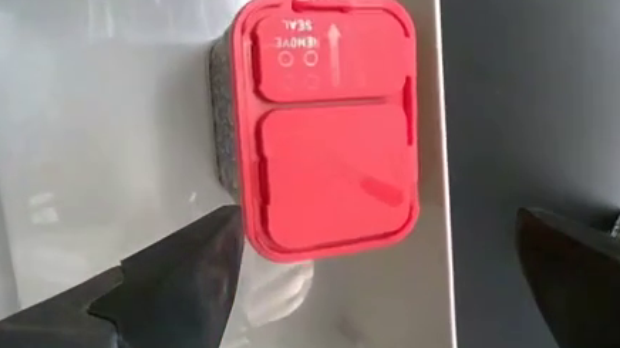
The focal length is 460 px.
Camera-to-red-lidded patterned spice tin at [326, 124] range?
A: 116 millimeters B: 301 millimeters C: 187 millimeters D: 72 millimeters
A
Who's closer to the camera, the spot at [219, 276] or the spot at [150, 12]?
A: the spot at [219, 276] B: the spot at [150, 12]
A
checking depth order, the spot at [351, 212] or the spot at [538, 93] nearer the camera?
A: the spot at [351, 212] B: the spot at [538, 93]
A
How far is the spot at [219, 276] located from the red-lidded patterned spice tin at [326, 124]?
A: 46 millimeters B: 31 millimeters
A
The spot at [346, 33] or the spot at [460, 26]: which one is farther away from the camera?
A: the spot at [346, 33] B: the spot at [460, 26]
B
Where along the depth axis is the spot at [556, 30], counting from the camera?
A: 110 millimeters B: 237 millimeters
B
